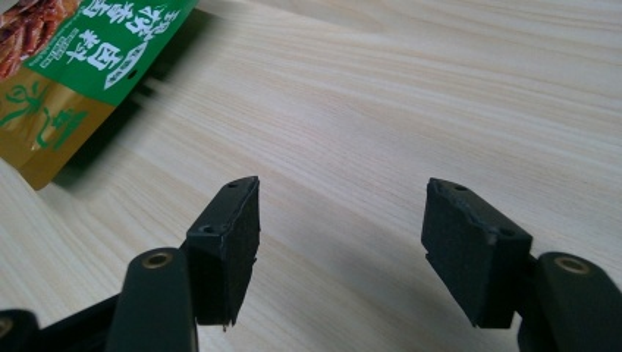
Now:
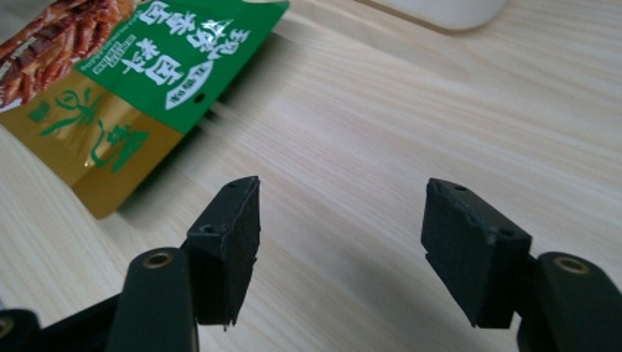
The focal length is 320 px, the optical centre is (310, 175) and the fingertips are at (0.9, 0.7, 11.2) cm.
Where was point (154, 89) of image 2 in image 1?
[95, 74]
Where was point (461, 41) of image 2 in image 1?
out of view
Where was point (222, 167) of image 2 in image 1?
[158, 136]
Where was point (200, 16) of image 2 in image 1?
[138, 5]
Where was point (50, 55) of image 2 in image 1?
[1, 55]
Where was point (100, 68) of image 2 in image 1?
[47, 62]
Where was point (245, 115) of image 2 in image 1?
[180, 88]
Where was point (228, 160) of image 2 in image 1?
[163, 129]
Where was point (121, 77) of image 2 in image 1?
[65, 67]
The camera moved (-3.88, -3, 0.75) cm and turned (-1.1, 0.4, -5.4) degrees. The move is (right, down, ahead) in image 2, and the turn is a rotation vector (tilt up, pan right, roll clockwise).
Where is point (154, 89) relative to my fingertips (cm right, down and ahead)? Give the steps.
In image 1: (95, 74)
Lens distortion: small
Corrected for the turn = (95, 74) rotated by (1.1, -0.4, 5.4) degrees = (101, 47)
Shift in x = 101 − 154 = -53 px
Pixels from centre = 101 − 310 = -209 px
Depth = (focal length × move right − pixels from centre × move ahead) ÷ shift = (320 × (-3.88) − (-209) × 0.75) ÷ (-53) = (-1241.6 − (-156.75)) ÷ (-53) = -1084.85 ÷ (-53) = 20.5 cm
Right of the camera = (x − centre x) × depth ÷ focal length = (154 − 310) × 20.5 ÷ 320 = -10.0 cm
Down from the camera = (y − centre y) × depth ÷ focal length = (89 − 175) × 20.5 ÷ 320 = -5.5 cm
From the fingertips = (right, down, depth) − fingertips = (-10.0, -5.5, 20.5) − (0.9, 0.7, 11.2) = (-10.9, -6.2, 9.3) cm
Between the fingers? no
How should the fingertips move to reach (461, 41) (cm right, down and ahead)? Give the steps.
In image 1: out of view, so can't triangulate
Depth by eye ≈ 18.5 cm
Right of the camera = (x − centre x) × depth ÷ focal length = (461 − 310) × 18.5 ÷ 320 = 8.7 cm
Down from the camera = (y − centre y) × depth ÷ focal length = (41 − 175) × 18.5 ÷ 320 = -7.7 cm
From the fingertips = (right, down, depth) − fingertips = (8.7, -7.7, 18.5) − (0.9, 0.7, 11.2) = (7.8, -8.4, 7.3) cm
Between the fingers? no
